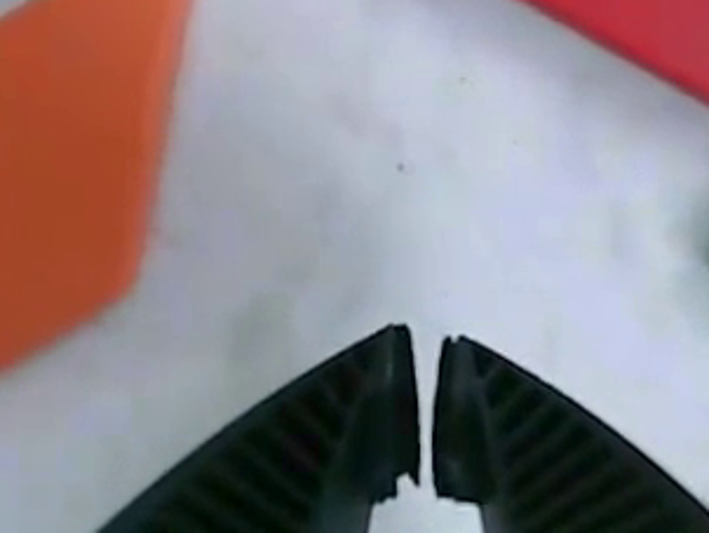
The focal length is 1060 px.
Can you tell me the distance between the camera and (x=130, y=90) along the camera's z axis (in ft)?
0.418

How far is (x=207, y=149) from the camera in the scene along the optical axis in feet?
0.440

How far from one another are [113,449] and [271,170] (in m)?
0.041

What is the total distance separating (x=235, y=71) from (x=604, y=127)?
0.046m

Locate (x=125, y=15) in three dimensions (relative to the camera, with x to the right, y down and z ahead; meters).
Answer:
(-0.026, -0.029, 0.126)

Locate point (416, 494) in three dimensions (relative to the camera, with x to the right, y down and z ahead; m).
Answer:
(0.008, 0.030, 0.141)

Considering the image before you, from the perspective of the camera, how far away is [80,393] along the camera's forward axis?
141 millimetres

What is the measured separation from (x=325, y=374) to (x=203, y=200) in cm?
3.0

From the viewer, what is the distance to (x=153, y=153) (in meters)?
0.129

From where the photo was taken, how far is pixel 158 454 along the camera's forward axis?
14.1 cm

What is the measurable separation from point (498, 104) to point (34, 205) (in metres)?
0.057

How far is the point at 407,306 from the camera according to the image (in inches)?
5.35

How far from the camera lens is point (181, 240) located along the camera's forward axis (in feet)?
0.448

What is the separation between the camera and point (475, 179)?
5.22 inches

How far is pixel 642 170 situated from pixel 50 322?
75 mm

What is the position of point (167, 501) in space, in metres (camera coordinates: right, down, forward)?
(-0.017, 0.022, 0.104)

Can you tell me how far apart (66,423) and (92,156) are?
3.6cm

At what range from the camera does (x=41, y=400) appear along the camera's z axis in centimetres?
14.1
